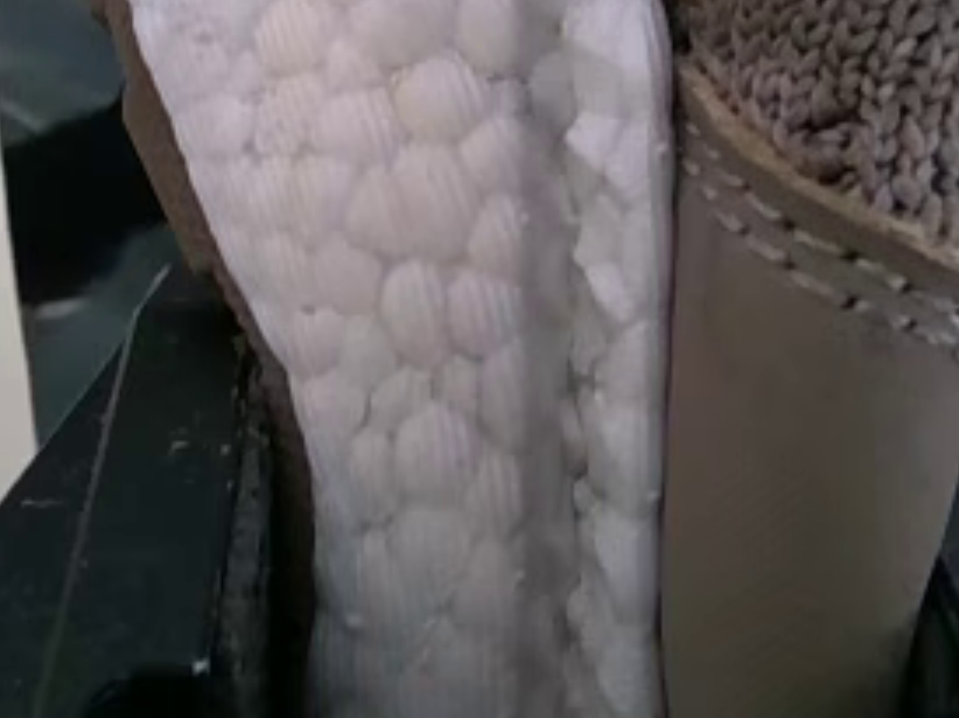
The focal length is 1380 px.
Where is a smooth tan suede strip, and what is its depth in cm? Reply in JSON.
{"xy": [792, 565], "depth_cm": 5.8}
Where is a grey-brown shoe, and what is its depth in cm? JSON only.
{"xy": [652, 211], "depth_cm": 5.9}
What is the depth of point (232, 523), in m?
0.06
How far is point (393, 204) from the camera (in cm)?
6.3
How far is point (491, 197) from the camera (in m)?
0.06
